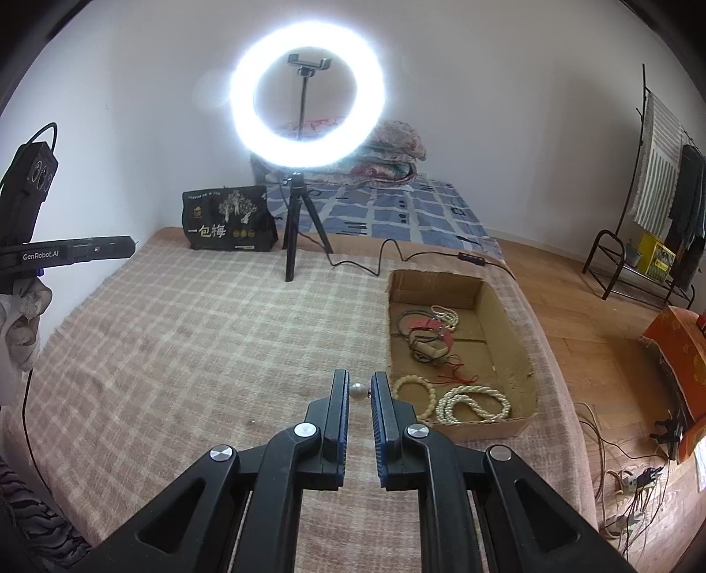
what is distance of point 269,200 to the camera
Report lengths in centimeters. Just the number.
95.2
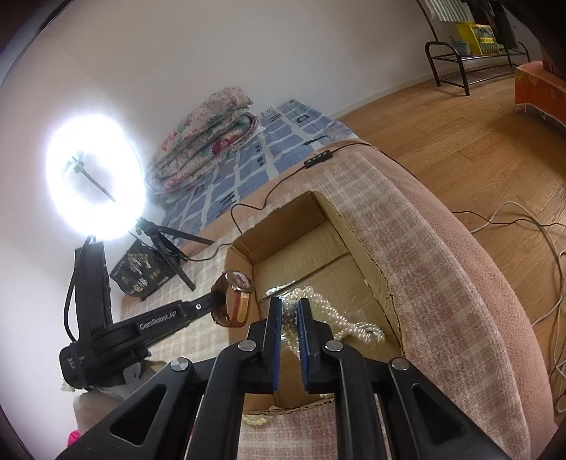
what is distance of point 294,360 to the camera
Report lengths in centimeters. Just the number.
23.2
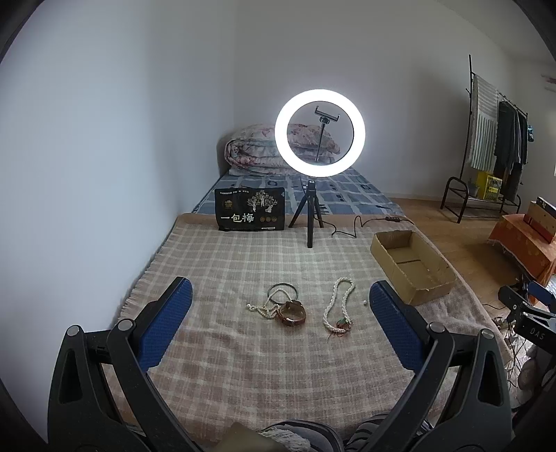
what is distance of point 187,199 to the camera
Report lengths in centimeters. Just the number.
87.6
